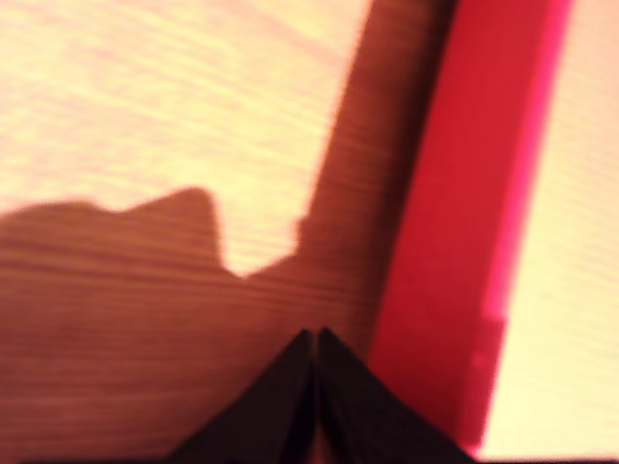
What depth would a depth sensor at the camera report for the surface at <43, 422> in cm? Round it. 12 cm
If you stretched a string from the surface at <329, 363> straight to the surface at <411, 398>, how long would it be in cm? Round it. 2 cm
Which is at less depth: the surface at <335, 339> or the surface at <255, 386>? the surface at <255, 386>
